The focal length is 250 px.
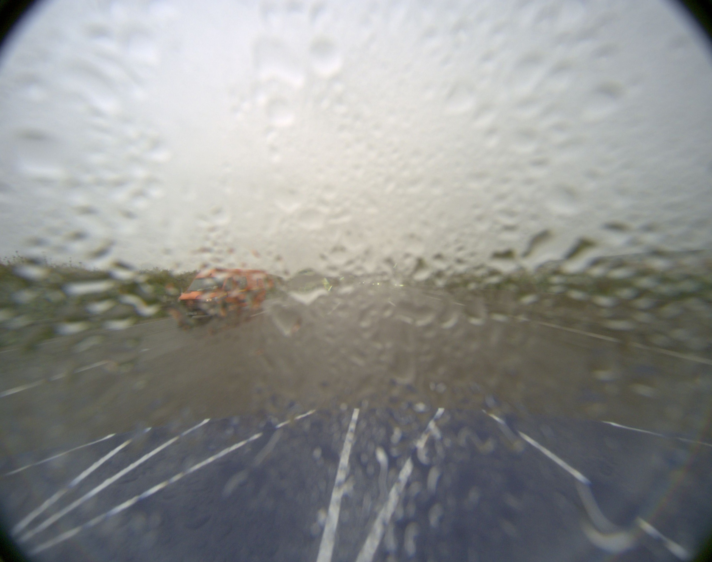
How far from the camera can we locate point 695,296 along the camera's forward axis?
5500mm

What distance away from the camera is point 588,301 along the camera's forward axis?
7749mm

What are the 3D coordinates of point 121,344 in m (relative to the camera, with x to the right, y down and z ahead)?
(-7.35, 1.89, 7.80)

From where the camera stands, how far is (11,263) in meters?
13.1

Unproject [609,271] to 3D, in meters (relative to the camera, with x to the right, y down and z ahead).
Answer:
(8.35, -0.41, 8.29)

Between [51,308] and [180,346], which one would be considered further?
[51,308]

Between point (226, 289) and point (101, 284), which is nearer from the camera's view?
point (226, 289)

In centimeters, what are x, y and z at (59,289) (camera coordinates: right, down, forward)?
(-1630, 32, 1369)

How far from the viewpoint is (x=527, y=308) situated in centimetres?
1029

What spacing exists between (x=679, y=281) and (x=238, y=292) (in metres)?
16.5

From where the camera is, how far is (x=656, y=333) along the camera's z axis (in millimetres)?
5743

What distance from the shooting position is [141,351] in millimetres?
6734

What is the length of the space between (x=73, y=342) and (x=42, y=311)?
21.4 feet

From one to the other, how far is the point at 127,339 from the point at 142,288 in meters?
13.5

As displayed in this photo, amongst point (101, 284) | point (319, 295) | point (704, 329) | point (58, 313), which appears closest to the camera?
point (704, 329)

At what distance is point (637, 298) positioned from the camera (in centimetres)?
671

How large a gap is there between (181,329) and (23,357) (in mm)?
3837

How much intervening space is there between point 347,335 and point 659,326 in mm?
7445

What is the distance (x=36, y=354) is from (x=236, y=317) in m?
6.77

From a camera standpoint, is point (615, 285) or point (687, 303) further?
point (615, 285)

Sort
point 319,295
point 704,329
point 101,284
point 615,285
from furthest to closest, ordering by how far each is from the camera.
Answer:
point 319,295 → point 101,284 → point 615,285 → point 704,329

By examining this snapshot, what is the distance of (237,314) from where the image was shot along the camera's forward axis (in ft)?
44.4

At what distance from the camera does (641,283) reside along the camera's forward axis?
264 inches
